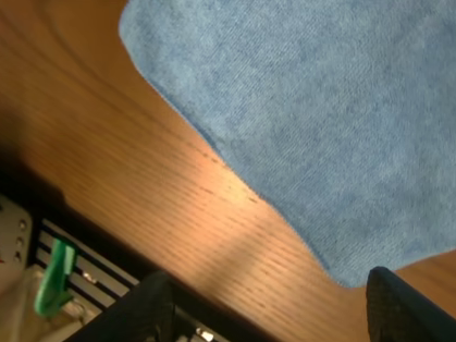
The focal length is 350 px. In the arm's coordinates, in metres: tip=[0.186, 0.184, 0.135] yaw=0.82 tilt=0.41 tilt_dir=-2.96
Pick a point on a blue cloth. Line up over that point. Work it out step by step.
Blue cloth: at (397, 95)
Spot straight below the gripper: (339, 182)
Gap right in the picture ~ 0.032 m
Gap up in the picture ~ 0.056 m
Picture right, in the arm's axes = (cos(yaw), sin(yaw)) = (cos(0.82), sin(0.82)) = (0.682, 0.731)
Picture up, in the arm's axes = (-sin(yaw), cos(yaw)) = (-0.731, 0.682)
Move = gap right * picture right + gap up * picture up = 0.032 * (0.682, 0.731) + 0.056 * (-0.731, 0.682) = (-0.019, 0.062) m
New position = tip + move = (0.186, 0.184) + (-0.019, 0.062) = (0.167, 0.246) m
Length of the move = sqrt((-0.019)**2 + 0.062**2) = 0.065 m
Already lined up (within 0.02 m)? 0.065 >= 0.02, so no
